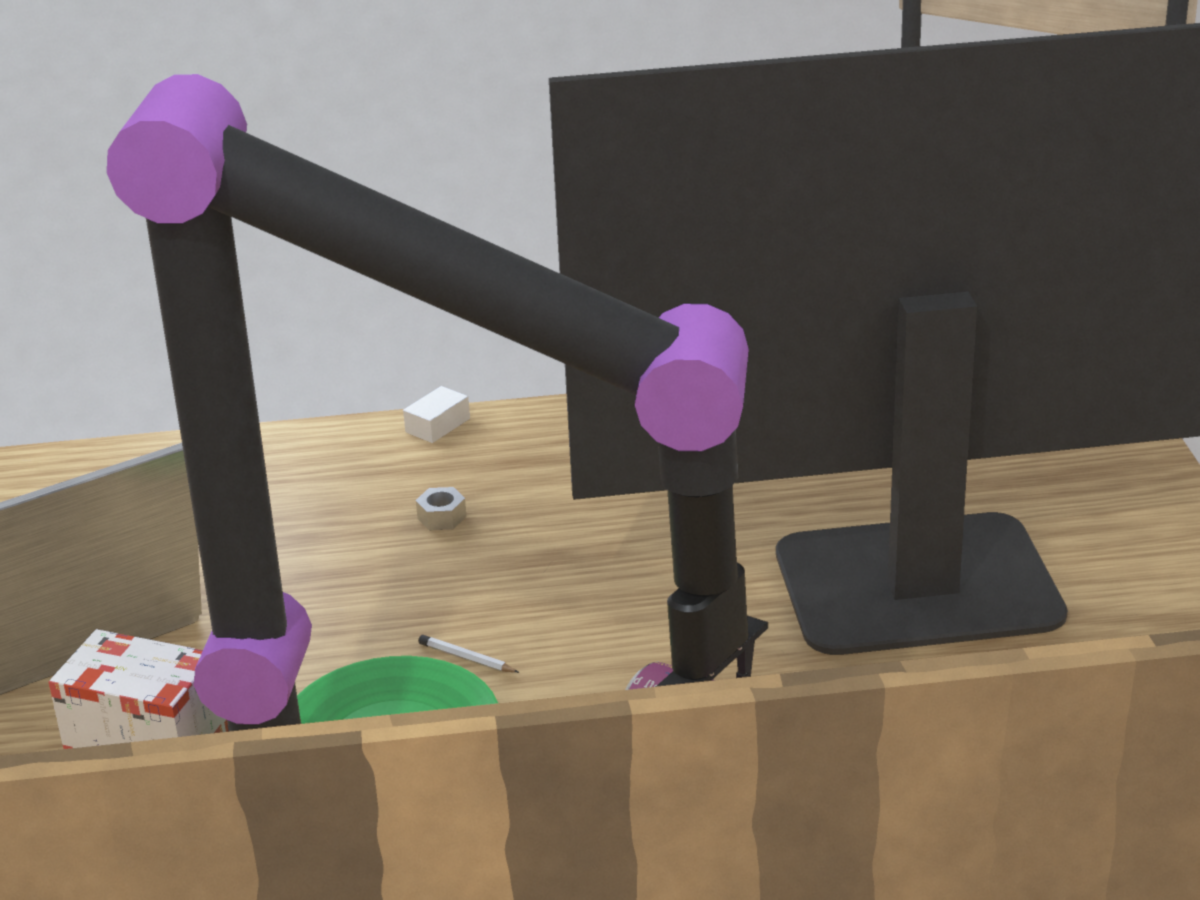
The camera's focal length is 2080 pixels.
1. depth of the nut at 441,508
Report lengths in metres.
1.86
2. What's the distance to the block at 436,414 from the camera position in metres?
1.99
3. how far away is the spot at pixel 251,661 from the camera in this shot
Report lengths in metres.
1.36
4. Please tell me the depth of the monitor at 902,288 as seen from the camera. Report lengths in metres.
1.61
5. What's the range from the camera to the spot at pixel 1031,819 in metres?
1.11
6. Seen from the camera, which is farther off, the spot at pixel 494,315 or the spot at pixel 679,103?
spot at pixel 679,103
